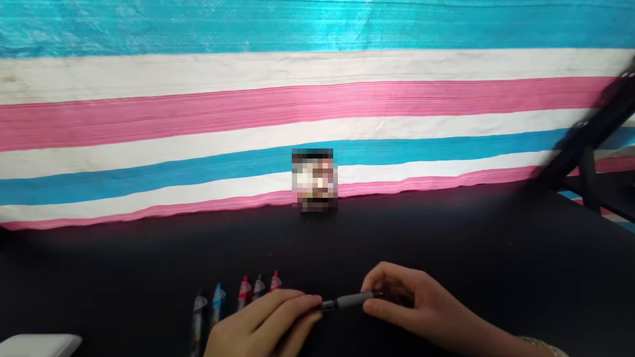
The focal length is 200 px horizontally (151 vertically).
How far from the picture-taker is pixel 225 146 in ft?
1.112

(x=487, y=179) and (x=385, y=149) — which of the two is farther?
(x=487, y=179)

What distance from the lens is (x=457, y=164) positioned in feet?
1.401

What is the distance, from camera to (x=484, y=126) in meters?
0.340

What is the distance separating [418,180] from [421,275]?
27.5cm

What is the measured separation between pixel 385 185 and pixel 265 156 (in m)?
0.266

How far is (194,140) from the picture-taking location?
0.319m

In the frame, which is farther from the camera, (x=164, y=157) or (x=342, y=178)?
(x=342, y=178)

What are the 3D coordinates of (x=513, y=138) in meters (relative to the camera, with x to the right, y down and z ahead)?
(0.403, -0.106, 0.376)

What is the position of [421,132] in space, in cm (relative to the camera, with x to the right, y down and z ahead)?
(18.7, -10.7, 34.4)

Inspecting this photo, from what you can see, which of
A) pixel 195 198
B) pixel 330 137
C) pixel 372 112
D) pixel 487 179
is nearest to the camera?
pixel 372 112

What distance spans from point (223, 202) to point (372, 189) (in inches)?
12.12

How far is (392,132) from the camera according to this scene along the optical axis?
0.347 m

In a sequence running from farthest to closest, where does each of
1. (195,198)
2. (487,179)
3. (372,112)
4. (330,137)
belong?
(487,179)
(195,198)
(330,137)
(372,112)

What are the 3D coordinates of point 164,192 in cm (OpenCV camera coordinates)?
(-27.0, 3.1, 39.8)

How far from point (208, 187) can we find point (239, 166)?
0.267 ft

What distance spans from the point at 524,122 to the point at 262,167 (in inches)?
20.17

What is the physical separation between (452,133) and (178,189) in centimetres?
51.2

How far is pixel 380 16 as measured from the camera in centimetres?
20.8

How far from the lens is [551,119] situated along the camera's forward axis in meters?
0.350

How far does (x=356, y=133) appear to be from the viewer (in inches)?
13.88

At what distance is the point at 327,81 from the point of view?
27.4 centimetres

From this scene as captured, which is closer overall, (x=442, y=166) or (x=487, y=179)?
(x=442, y=166)
